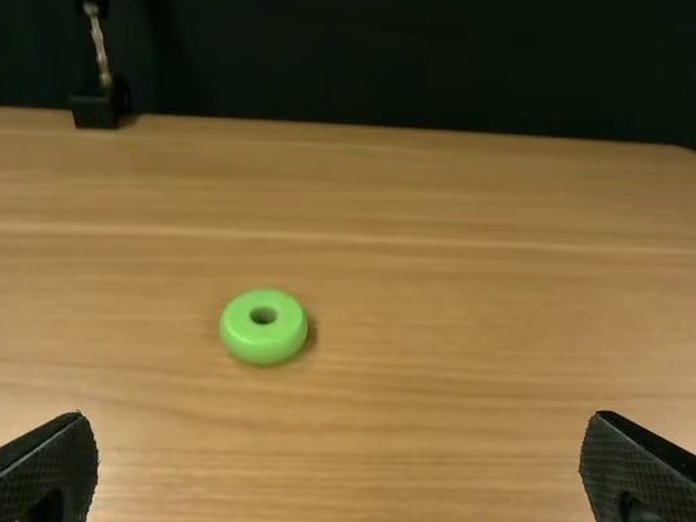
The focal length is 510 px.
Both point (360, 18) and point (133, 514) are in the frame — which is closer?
point (133, 514)

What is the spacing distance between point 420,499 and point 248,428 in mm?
94

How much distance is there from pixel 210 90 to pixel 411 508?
0.59 m

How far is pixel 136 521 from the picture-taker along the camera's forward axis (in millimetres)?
225

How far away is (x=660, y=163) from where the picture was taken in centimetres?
58.2

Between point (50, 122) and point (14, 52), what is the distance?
161 mm

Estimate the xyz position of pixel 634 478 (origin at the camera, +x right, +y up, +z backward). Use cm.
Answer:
(4.4, -3.4, -7.9)

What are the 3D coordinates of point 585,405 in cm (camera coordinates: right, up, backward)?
(13.9, -8.5, -29.9)

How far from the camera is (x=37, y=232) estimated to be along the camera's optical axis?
387mm

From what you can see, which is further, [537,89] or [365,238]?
[537,89]

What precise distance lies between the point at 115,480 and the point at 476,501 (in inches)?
6.86

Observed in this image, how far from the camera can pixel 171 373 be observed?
0.957ft

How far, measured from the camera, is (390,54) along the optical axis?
0.64 meters

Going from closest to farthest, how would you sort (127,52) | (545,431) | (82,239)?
(545,431), (82,239), (127,52)

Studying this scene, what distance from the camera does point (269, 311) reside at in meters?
0.32

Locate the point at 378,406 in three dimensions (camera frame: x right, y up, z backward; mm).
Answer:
(17, -82, -286)

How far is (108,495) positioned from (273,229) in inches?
9.25

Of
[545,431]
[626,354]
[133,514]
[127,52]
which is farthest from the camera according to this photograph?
[127,52]

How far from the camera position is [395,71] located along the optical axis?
2.120 feet

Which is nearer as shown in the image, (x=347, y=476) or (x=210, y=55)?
(x=347, y=476)

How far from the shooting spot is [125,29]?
2.052 feet

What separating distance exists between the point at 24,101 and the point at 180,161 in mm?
331

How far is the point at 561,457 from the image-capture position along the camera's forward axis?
270mm
